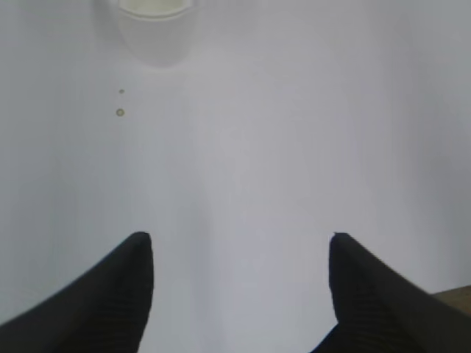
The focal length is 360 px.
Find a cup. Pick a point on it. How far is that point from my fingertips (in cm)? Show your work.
Where the fingertips would meet: at (242, 259), depth ~ 12.0 cm
Cup: at (156, 32), depth ~ 28.0 cm
Forward = object depth - fingertip depth = 28.0 - 12.0 = 16.0 cm
Right of the fingertips ~ -6.3 cm
Down from the fingertips ~ -13.3 cm
Straight-line distance = sqrt(forward**2 + right**2 + down**2) = sqrt(16.0**2 + (-6.3)**2 + (-13.3)**2) = 21.7 cm
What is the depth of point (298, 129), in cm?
33.7
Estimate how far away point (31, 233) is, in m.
0.287
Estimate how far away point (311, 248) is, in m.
0.315
